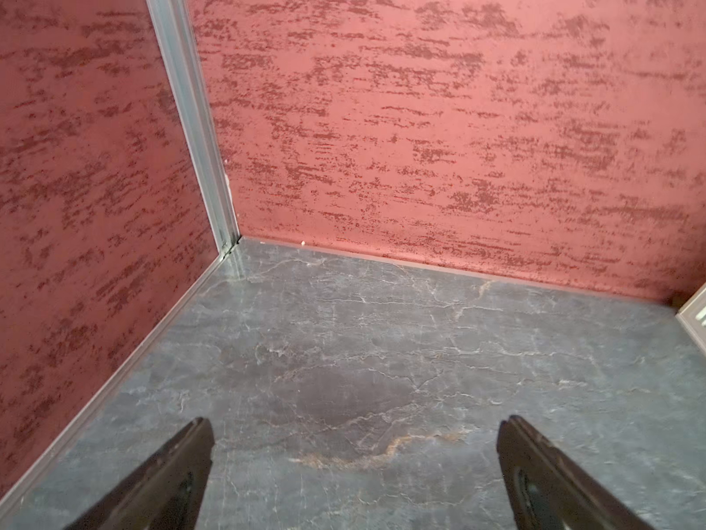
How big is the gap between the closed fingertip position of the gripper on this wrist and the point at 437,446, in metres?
0.244

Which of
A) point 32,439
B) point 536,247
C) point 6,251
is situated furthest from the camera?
point 536,247

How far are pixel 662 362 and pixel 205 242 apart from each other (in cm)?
69.5

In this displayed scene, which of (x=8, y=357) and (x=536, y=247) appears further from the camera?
(x=536, y=247)

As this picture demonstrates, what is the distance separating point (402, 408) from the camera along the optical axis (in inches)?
12.60

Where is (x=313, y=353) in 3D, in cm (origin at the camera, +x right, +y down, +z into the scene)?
(-4.9, 10.2, 36.6)

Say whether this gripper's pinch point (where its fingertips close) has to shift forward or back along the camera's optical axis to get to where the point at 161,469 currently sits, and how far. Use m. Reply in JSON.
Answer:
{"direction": "back", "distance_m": 0.023}

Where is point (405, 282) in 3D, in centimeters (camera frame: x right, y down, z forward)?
(8.2, 2.6, 46.9)

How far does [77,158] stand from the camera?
0.310m

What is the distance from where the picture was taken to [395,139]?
1.392ft

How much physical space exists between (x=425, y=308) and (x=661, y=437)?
0.270 metres

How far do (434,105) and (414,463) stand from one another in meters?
0.390

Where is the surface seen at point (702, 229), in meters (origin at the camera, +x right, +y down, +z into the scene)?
(0.484, -0.046, 0.406)

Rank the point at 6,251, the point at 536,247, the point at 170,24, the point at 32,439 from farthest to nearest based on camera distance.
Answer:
the point at 536,247
the point at 170,24
the point at 32,439
the point at 6,251

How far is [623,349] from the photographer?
38.6 centimetres

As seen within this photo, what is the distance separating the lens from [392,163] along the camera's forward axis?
445 millimetres

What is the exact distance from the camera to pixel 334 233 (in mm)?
543

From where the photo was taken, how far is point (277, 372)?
0.347 metres

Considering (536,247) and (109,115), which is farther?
(536,247)

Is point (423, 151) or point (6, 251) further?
point (423, 151)

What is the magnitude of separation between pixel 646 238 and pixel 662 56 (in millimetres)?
227

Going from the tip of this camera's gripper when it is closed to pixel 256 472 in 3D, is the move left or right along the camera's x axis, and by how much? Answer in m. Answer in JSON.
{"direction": "left", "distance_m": 0.089}

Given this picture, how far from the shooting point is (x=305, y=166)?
1.566ft

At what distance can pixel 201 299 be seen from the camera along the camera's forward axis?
1.405 feet

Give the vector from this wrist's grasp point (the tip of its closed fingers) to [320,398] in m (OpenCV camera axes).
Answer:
(-0.037, 0.086, 0.231)

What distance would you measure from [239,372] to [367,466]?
17.1cm

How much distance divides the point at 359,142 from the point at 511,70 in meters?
0.204
